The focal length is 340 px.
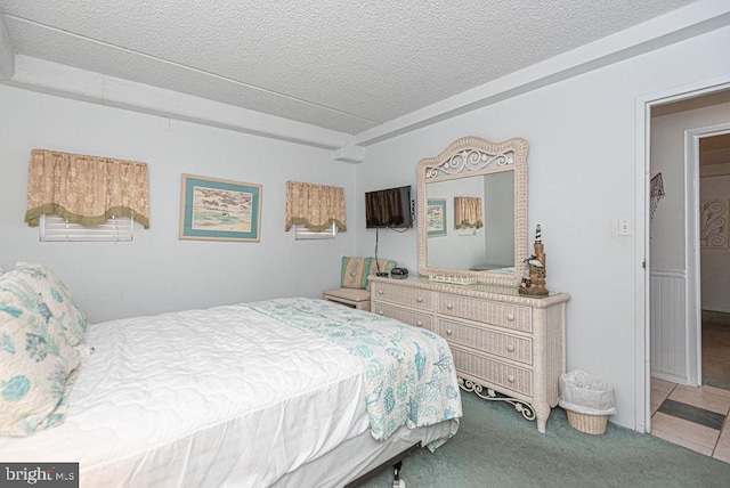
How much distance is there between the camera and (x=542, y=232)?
2.68 meters

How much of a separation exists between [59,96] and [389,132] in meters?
2.93

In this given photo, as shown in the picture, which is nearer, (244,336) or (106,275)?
(244,336)

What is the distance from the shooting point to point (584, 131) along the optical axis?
245 centimetres

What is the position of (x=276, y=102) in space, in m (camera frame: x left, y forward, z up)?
(0.86, 3.27, 1.37)

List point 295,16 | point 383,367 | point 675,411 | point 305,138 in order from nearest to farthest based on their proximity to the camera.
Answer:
point 383,367 < point 295,16 < point 675,411 < point 305,138

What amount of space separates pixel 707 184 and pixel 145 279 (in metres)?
8.15

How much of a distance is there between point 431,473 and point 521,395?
91 centimetres

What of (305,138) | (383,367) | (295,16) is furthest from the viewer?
(305,138)

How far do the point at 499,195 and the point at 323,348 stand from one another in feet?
6.82

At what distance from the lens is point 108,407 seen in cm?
113

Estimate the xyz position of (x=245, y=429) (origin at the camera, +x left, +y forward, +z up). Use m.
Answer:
(0.43, 1.22, -0.67)

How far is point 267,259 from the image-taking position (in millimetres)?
3779

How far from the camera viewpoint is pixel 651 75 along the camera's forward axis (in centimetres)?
218

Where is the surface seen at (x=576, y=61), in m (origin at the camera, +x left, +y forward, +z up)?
(-1.47, 2.35, 1.27)

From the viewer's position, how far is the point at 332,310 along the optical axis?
2496 millimetres

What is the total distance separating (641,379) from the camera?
221 cm

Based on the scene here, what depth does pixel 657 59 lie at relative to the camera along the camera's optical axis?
216 cm

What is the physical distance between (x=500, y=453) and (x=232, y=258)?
2.88m

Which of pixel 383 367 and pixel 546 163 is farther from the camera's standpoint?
pixel 546 163

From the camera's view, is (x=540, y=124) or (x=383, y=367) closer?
(x=383, y=367)

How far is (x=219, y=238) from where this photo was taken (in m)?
3.43

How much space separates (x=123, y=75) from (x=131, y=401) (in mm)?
2698
